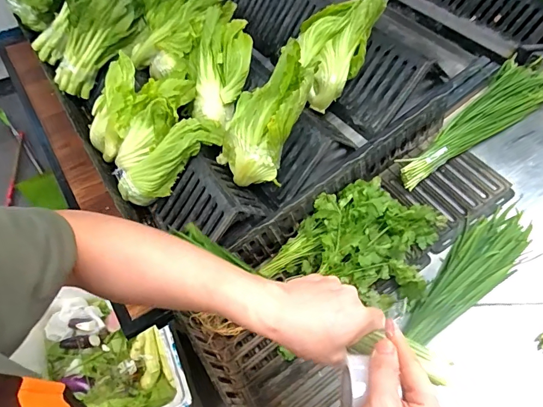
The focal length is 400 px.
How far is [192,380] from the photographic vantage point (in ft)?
4.551

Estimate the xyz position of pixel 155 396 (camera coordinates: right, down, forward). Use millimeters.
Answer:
(-371, 621, 1293)

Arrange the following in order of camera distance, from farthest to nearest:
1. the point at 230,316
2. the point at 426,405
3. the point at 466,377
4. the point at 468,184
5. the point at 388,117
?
the point at 388,117
the point at 468,184
the point at 466,377
the point at 230,316
the point at 426,405

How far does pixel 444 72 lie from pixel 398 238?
1.227ft

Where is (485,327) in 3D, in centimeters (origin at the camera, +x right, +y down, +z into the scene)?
(31.4, 18.2, 58.9)

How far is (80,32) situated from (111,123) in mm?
291

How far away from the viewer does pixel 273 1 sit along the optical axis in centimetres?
96.1

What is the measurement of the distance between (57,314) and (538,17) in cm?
164.7

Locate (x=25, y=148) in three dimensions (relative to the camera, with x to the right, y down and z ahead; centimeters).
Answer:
(-140.4, -31.5, 231.1)

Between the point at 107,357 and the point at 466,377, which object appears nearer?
the point at 466,377

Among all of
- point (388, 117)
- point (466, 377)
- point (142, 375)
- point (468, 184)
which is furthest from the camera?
point (142, 375)

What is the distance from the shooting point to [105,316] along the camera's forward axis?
1445 mm

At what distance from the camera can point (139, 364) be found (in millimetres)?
1302

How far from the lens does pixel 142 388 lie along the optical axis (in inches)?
50.46

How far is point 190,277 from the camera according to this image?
360 mm

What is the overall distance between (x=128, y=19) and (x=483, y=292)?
3.015 feet

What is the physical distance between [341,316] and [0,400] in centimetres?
26.1

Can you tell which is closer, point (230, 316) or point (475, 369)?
point (230, 316)

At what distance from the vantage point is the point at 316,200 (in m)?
0.658

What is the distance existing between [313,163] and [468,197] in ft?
0.873

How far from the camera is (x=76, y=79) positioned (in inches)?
39.05

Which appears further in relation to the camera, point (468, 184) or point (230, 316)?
point (468, 184)

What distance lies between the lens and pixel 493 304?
1.950 ft
